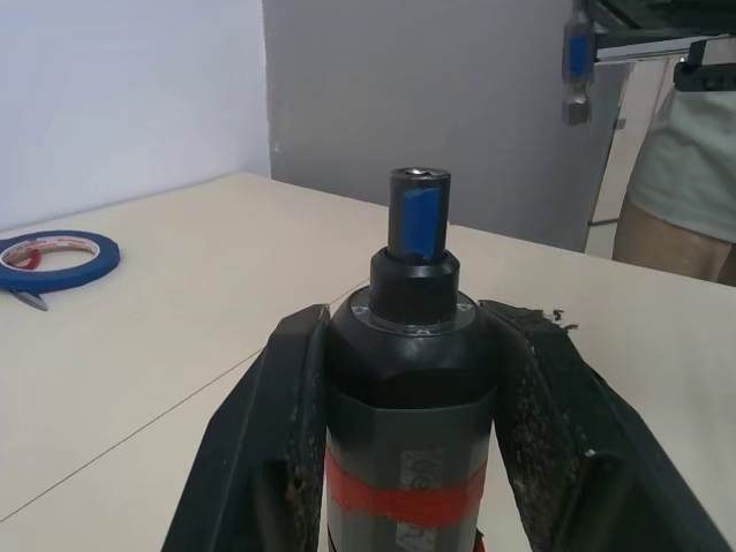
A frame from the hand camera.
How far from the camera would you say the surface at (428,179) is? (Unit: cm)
7.4 centimeters.
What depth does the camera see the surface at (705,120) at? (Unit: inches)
27.8 inches.
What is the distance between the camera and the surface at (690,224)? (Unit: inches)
30.3 inches.
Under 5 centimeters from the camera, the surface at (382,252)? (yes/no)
No.
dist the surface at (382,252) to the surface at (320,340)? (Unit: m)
0.020 meters.
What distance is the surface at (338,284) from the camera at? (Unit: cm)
41.1 centimeters.
